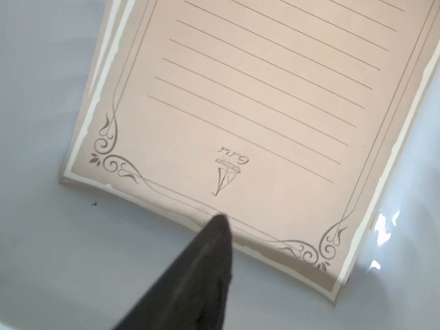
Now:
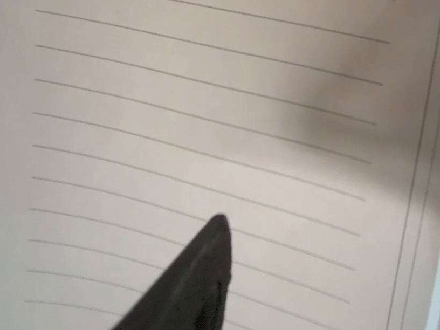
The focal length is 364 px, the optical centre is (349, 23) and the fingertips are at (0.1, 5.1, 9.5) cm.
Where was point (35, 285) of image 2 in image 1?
[156, 88]
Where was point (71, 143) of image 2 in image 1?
[209, 6]
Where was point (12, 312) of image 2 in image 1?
[138, 100]
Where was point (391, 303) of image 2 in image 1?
[370, 151]
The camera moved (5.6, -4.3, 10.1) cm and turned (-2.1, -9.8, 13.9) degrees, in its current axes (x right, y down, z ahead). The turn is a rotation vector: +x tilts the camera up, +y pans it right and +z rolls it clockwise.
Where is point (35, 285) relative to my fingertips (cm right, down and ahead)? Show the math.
Same point in image 1: (156, 88)
Lens distortion: small
Without the rotation = (156, 88) rotated by (2.1, 9.8, -13.9) degrees = (248, 104)
Shift in x = 248 − 35 = 213 px
Pixels from centre = 248 − 349 = -101 px
Depth = (focal length × move right − pixels from centre × move ahead) ÷ shift = (364 × 5.6 − (-101) × 10.1) ÷ 213 = (2038.4 − (-1020.1)) ÷ 213 = 3058.5 ÷ 213 = 14.4 cm
Right of the camera ≈ -12.4 cm
Down from the camera ≈ 9.7 cm
From the fingertips = (right, down, depth) − fingertips = (-12.4, 9.7, 14.4) − (0.1, 5.1, 9.5) = (-12.5, 4.6, 4.9) cm
Between the fingers? no
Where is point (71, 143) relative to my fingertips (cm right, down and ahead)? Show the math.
Same point in image 1: (209, 6)
Lens distortion: small
Without the rotation = (209, 6) rotated by (2.1, 9.8, -13.9) degrees = (275, 19)
Shift in x = 275 − 71 = 204 px
Pixels from centre = 275 − 349 = -74 px
Depth = (focal length × move right − pixels from centre × move ahead) ÷ shift = (364 × 5.6 − (-74) × 10.1) ÷ 204 = (2038.4 − (-747.4)) ÷ 204 = 2785.8 ÷ 204 = 13.7 cm
Right of the camera ≈ -10.5 cm
Down from the camera ≈ 4.2 cm
From the fingertips = (right, down, depth) − fingertips = (-10.5, 4.2, 13.7) − (0.1, 5.1, 9.5) = (-10.6, -0.9, 4.2) cm
Between the fingers? no
